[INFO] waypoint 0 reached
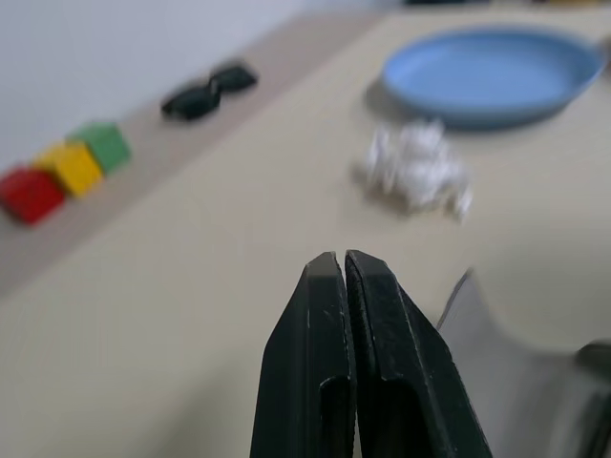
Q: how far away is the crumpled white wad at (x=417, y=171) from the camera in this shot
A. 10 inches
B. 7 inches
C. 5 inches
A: A. 10 inches
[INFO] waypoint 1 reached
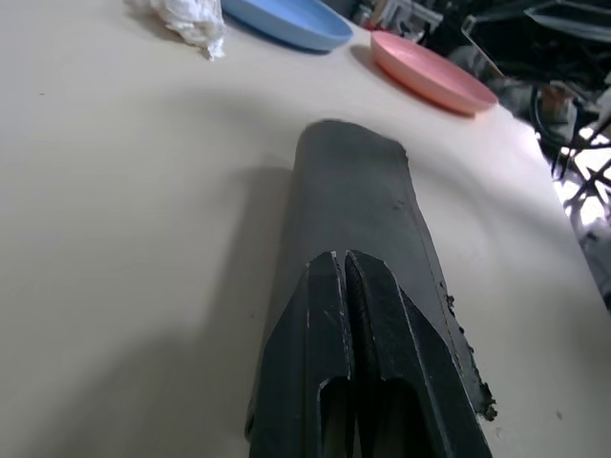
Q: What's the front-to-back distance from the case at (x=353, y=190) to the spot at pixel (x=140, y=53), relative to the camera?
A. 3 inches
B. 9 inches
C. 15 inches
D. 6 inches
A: A. 3 inches
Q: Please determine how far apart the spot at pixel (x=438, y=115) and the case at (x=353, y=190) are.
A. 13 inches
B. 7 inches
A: A. 13 inches
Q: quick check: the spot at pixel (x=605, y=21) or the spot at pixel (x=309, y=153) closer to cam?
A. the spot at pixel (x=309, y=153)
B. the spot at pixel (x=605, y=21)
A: B. the spot at pixel (x=605, y=21)
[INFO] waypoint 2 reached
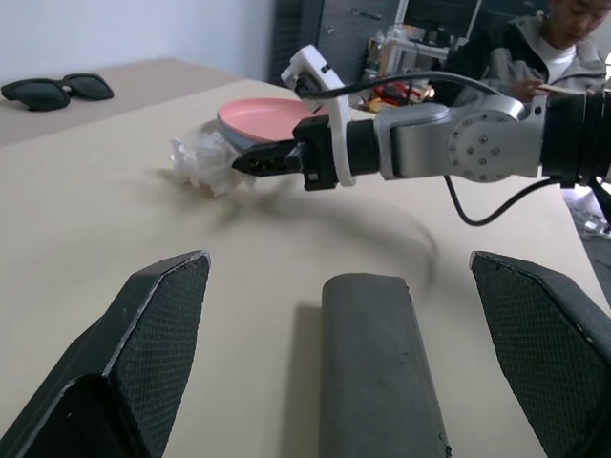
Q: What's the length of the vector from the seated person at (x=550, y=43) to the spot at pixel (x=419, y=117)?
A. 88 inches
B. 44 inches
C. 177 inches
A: B. 44 inches
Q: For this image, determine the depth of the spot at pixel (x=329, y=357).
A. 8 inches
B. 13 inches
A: A. 8 inches
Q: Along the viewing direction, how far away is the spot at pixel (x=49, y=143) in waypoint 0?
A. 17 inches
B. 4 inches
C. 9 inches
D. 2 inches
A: A. 17 inches
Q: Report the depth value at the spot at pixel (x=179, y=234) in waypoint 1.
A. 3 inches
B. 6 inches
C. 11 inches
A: B. 6 inches
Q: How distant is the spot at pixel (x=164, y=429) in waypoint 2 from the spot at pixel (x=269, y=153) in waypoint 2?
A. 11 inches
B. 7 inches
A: A. 11 inches
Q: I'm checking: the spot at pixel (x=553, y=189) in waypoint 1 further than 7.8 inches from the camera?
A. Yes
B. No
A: A. Yes
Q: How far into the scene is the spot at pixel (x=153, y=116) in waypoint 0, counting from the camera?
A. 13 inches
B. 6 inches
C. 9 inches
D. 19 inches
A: D. 19 inches
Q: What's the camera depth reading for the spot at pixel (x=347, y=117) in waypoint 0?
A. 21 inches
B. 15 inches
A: B. 15 inches
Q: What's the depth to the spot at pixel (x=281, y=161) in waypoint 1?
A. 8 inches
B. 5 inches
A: A. 8 inches
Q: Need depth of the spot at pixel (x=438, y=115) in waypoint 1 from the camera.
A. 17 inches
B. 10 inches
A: A. 17 inches
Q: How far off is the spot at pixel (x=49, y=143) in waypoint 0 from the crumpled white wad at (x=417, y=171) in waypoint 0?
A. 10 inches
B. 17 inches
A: B. 17 inches
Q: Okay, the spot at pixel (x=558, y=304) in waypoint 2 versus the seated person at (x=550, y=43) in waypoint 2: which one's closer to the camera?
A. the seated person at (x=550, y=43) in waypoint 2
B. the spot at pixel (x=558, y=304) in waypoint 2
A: B. the spot at pixel (x=558, y=304) in waypoint 2
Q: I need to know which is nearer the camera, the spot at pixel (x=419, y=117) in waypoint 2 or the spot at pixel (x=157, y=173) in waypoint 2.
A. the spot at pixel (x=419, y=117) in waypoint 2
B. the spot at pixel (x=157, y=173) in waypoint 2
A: A. the spot at pixel (x=419, y=117) in waypoint 2
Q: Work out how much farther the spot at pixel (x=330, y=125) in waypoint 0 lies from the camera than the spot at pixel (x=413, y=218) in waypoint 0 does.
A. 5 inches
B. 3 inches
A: A. 5 inches
